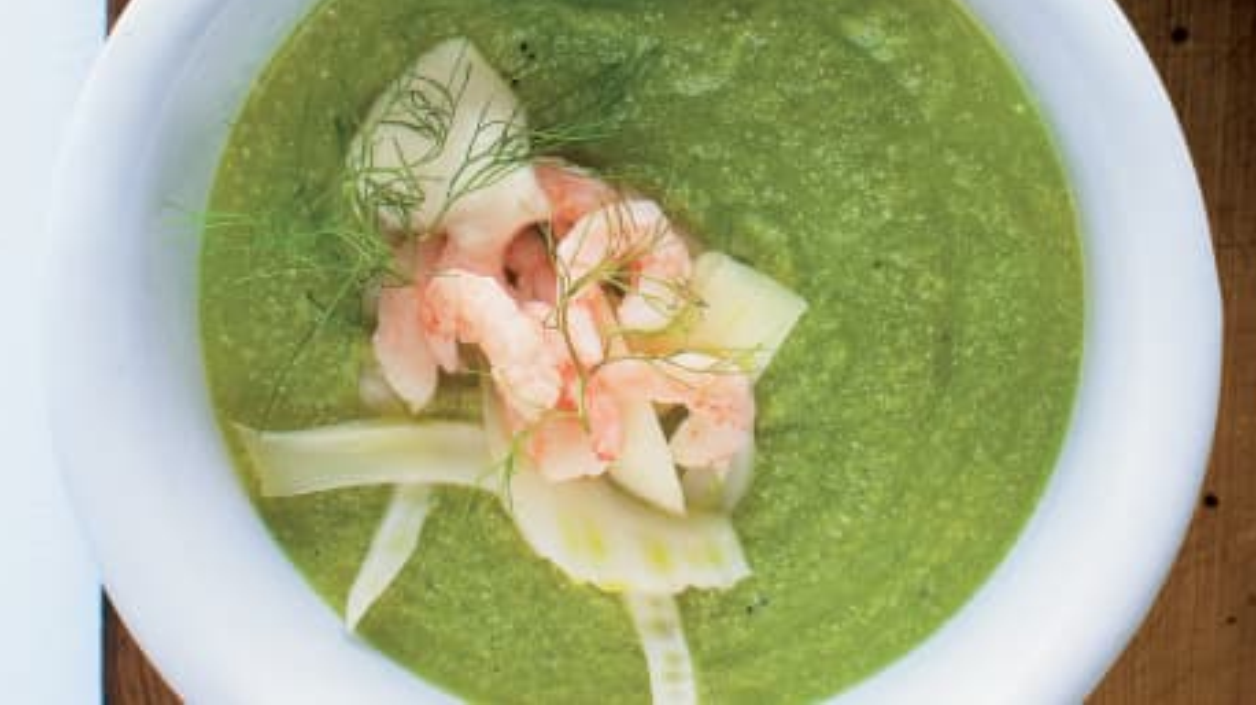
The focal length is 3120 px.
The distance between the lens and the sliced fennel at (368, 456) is 0.523m.
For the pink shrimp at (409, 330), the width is 0.013m.
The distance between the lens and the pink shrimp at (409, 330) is 0.520m.
